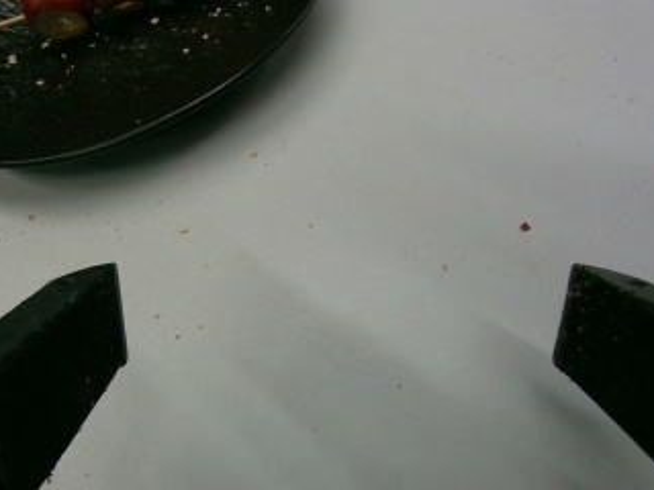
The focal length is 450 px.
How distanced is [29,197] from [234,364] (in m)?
0.12

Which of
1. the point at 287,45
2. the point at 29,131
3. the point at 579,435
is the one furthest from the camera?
the point at 287,45

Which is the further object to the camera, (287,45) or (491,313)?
(287,45)

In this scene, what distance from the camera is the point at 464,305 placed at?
0.12 meters

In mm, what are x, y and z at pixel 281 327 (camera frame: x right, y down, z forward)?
(-13, 24, 128)

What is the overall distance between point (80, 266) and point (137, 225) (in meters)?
0.02

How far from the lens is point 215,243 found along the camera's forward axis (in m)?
0.15

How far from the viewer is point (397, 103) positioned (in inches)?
6.71

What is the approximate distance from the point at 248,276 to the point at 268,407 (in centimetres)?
4.1

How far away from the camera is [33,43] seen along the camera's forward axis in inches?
8.81

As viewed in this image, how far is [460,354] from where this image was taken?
0.12 metres

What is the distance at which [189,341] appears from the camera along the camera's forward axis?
5.10 inches

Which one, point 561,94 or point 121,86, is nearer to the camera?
point 561,94

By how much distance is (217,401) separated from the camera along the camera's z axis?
0.12 meters

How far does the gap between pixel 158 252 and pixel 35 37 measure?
16.9 centimetres

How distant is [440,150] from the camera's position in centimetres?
15.4

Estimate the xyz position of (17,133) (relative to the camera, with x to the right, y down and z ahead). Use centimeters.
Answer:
(-12.6, -4.5, 17.2)
